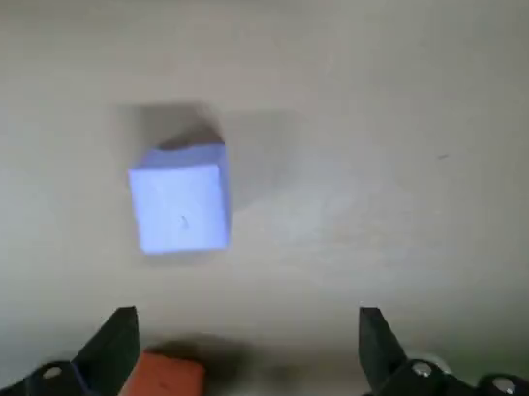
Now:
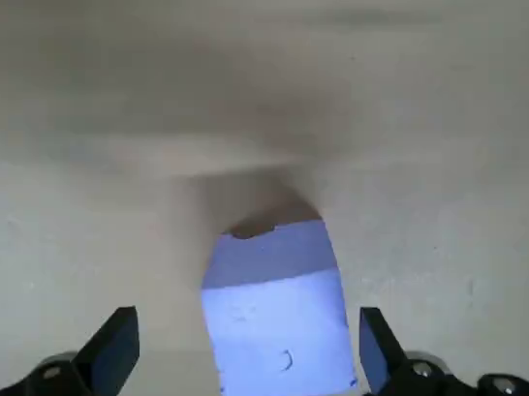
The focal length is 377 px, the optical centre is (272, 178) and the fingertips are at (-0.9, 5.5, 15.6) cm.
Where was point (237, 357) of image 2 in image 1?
[152, 213]
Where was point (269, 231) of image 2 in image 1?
[185, 149]
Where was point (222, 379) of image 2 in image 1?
[140, 226]
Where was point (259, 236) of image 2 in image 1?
[177, 151]
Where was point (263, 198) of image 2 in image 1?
[182, 124]
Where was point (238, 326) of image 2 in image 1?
[153, 194]
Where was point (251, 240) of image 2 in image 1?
[171, 153]
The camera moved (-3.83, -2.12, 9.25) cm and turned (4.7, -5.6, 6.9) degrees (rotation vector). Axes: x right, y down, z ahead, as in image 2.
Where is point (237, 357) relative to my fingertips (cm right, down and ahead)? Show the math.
In image 1: (152, 213)
Lens distortion: small
Corrected for the turn = (152, 213) rotated by (-4.7, 5.6, -6.9) degrees = (197, 255)
Disparity in y = 255 − 357 = -102 px
Pixels from centre = 255 − 178 = 77 px
Depth = (focal length × move down − pixels from centre × move ahead) / disparity = (377 × (-2.12) − 77 × 9.25) / (-102) = (-799.24 − 712.25) / (-102) = -1511.49 / (-102) = 14.8 cm
Right of the camera = (x − centre x) × depth / focal length = (237 − 272) × 14.8 / 377 = -1.4 cm
Down from the camera = (y − centre y) × depth / focal length = (357 − 178) × 14.8 / 377 = 7.0 cm
Offset = (right, down, depth) − fingertips = (-1.4, 7.0, 14.8) − (-0.9, 5.5, 15.6) = (-0.5, 1.5, -0.8) cm
Between the fingers? maybe
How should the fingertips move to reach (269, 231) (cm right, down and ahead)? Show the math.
In image 1: (185, 149)
Lens distortion: small
Corrected for the turn = (185, 149) rotated by (-4.7, 5.6, -6.9) degrees = (222, 188)
Disparity in x = 222 − 269 = -47 px
Pixels from centre = 222 − 272 = -50 px
Depth = (focal length × move right − pixels from centre × move ahead) / disparity = (377 × (-3.83) − (-50) × 9.25) / (-47) = (-1443.91 − (-462.5)) / (-47) = -981.41 / (-47) = 20.9 cm
Right of the camera = (x − centre x) × depth / focal length = (269 − 272) × 20.9 / 377 = -0.2 cm
Down from the camera = (y − centre y) × depth / focal length = (231 − 178) × 20.9 / 377 = 2.9 cm
Offset = (right, down, depth) − fingertips = (-0.2, 2.9, 20.9) − (-0.9, 5.5, 15.6) = (0.7, -2.6, 5.3) cm
Between the fingers? no
